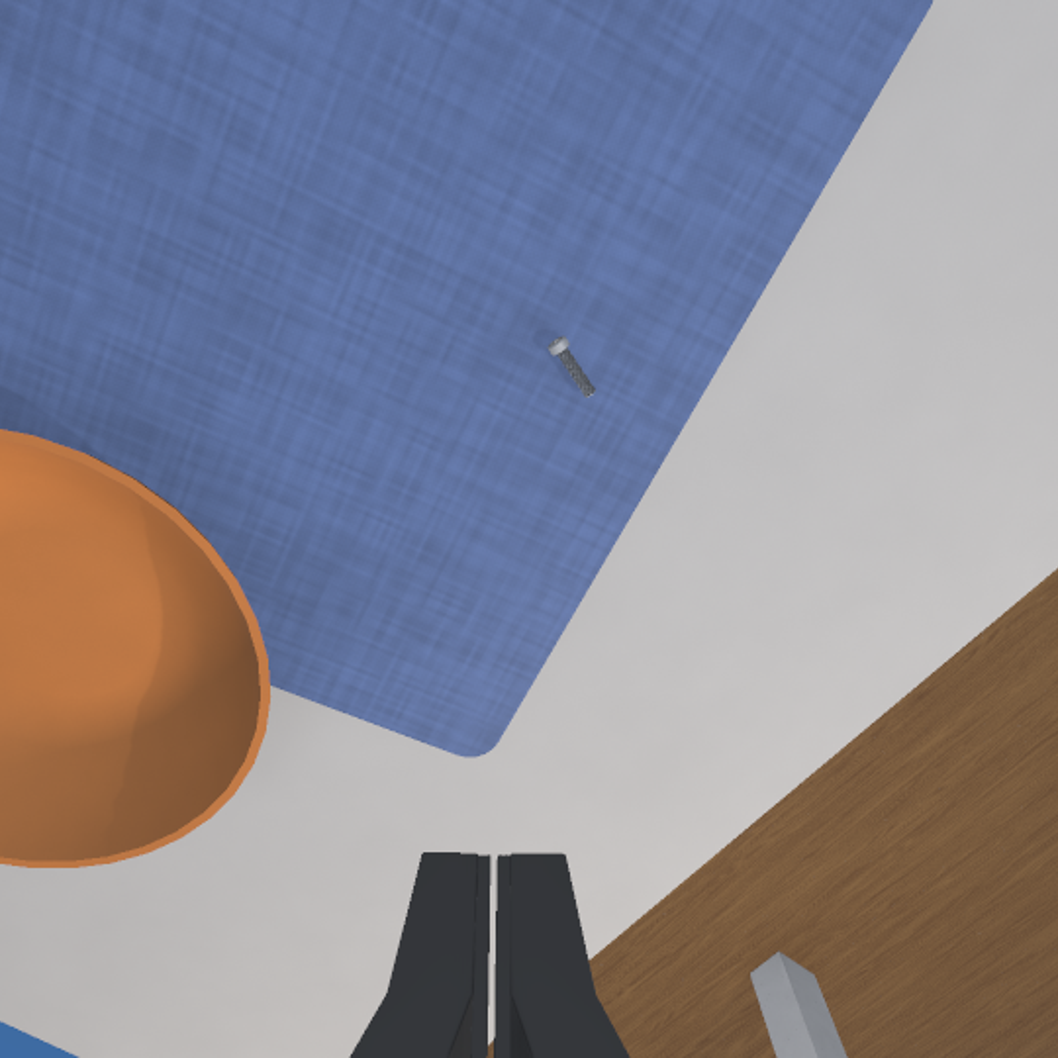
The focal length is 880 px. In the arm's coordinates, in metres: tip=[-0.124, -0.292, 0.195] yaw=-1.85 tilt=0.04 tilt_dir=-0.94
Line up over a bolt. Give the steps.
Bolt: at (571, 365)
Going straight down, the gripper lands at: (486, 454)
Error right in the picture ≈ 0.025 m
Error up in the picture ≈ 0.030 m
Picture right, in the arm's axes = (cos(yaw), sin(yaw)) = (cos(-1.85), sin(-1.85)) = (-0.276, -0.961)
Picture up, in the arm's axes = (-sin(yaw), cos(yaw)) = (0.961, -0.276)
Move = error right × picture right + error up × picture up = 0.025 × (-0.276, -0.961) + 0.030 × (0.961, -0.276) = (0.022, -0.032) m
Target = tip + move = (-0.124, -0.292) + (0.022, -0.032) = (-0.102, -0.324) m
Distance to move = √(0.022² + (-0.032)²) = 0.039 m
Lined up already (within 0.02 m)? 0.039 ≥ 0.02, so no
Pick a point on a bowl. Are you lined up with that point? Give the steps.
Bowl: at (22, 649)
Going straight down, the gripper lands at: (486, 454)
Error right in the picture ≈ -0.155 m
Error up in the picture ≈ -0.069 m
Picture right, in the arm's axes = (cos(yaw), sin(yaw)) = (cos(-1.85), sin(-1.85)) = (-0.276, -0.961)
Picture up, in the arm's axes = (-sin(yaw), cos(yaw)) = (0.961, -0.276)
Move = error right × picture right + error up × picture up = -0.155 × (-0.276, -0.961) + (-0.069) × (0.961, -0.276) = (-0.024, 0.168) m
Target = tip + move = (-0.124, -0.292) + (-0.024, 0.168) = (-0.148, -0.124) m
Distance to move = √((-0.024)² + 0.168²) = 0.170 m
Lined up (within 0.02 m)? 0.170 ≥ 0.02, so no
